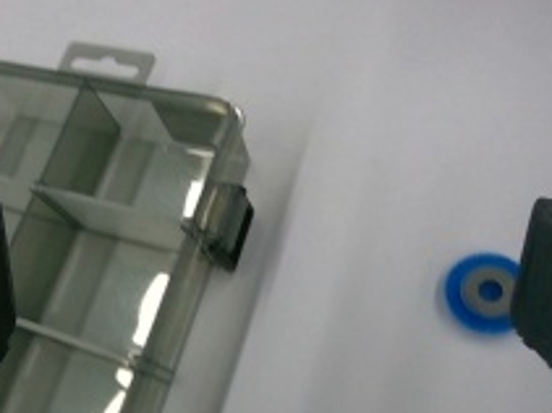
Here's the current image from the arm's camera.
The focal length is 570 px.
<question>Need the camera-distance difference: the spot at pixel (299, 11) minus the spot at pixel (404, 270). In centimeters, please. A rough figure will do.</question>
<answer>6 centimetres.</answer>
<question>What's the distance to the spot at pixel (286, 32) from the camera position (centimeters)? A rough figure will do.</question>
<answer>27 centimetres.</answer>
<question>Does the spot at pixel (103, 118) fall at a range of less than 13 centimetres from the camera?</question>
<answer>No.</answer>
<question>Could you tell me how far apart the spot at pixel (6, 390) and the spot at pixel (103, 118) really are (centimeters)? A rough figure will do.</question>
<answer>12 centimetres.</answer>
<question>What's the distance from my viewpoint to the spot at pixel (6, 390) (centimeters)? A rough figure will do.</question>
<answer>21 centimetres.</answer>
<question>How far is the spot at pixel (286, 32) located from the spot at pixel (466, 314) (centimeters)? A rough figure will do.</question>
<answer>15 centimetres.</answer>
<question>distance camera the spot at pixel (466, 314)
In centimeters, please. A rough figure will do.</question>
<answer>20 centimetres.</answer>
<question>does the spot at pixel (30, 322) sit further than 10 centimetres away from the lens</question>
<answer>Yes.</answer>
